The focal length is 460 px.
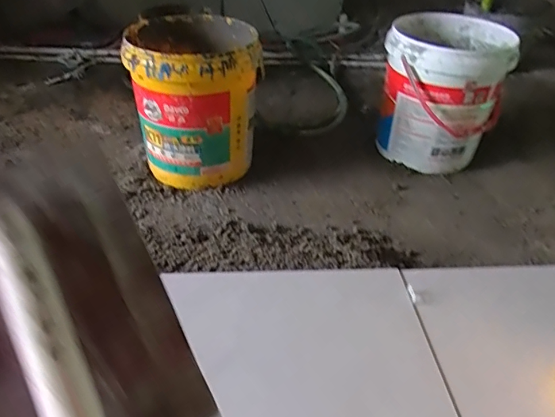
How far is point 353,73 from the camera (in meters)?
1.803

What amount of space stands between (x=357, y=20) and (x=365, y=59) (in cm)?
43.6

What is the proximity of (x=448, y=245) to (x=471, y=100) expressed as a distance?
36.8 cm

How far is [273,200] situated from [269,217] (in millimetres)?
72

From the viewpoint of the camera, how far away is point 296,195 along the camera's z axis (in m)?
1.183

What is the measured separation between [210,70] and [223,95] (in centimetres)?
6.2

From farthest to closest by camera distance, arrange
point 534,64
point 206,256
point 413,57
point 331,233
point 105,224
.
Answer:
point 534,64 > point 413,57 > point 331,233 > point 206,256 > point 105,224

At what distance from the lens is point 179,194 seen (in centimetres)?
115.0

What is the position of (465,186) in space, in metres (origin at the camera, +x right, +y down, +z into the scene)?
(0.496, -0.059, 1.224)

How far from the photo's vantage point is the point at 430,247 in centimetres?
104.3

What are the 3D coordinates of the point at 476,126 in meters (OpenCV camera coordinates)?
(0.509, -0.210, 1.190)

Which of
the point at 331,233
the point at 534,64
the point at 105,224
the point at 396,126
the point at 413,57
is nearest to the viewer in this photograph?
the point at 105,224

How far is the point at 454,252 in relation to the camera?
3.402ft

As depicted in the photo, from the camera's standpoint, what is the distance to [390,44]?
1.199 meters

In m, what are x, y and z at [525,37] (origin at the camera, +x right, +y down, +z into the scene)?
(0.921, -0.632, 1.729)

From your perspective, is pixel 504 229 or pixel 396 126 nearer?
pixel 504 229

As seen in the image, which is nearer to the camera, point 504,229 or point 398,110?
point 504,229

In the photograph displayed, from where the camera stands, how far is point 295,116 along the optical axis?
4.868 ft

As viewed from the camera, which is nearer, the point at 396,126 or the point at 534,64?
the point at 396,126

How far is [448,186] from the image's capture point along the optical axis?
1.219 meters

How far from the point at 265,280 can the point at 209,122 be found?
42.9 centimetres

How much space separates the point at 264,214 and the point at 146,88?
389mm

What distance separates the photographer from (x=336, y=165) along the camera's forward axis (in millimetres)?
1290
